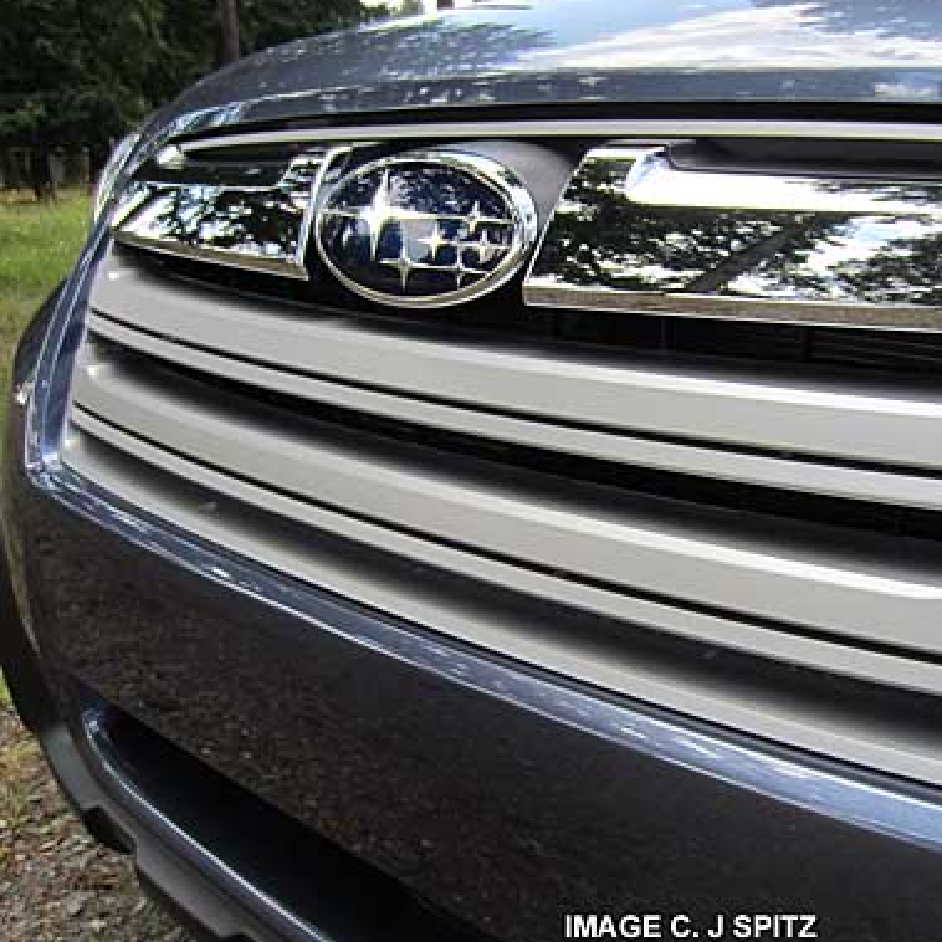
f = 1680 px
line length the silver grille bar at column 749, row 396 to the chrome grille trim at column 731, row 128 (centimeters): 14.6
